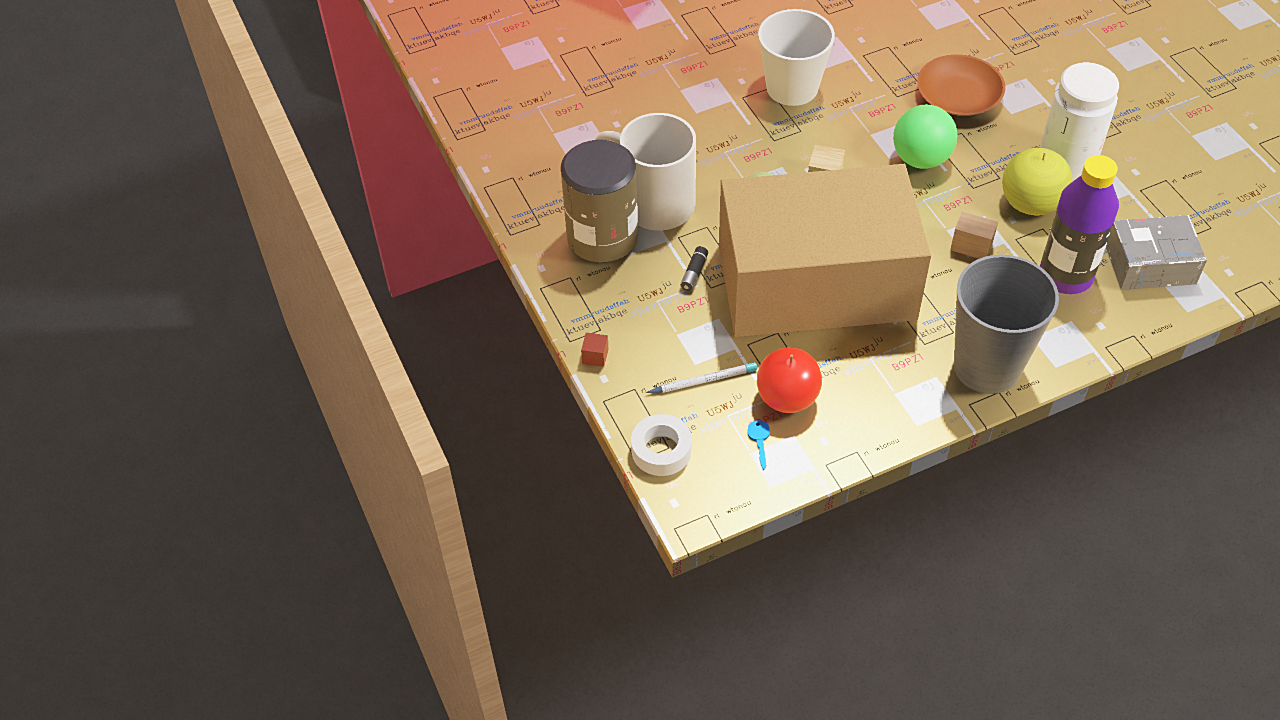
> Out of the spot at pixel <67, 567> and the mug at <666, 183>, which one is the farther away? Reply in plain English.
The spot at pixel <67, 567>, I'd say.
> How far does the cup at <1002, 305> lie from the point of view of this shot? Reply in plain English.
Estimated at 1.42 m.
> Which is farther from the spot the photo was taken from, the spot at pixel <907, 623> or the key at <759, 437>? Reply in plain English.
The spot at pixel <907, 623> is further away.
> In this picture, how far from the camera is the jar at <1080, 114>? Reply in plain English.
Somewhere near 1.50 m.
